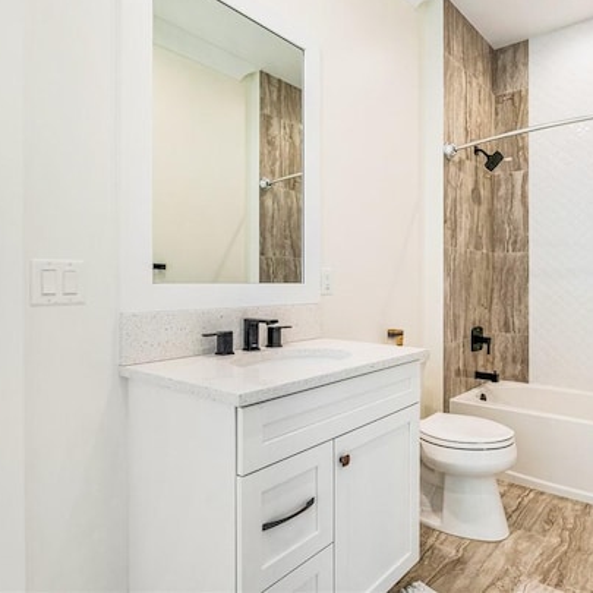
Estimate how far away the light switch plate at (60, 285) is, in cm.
131.8
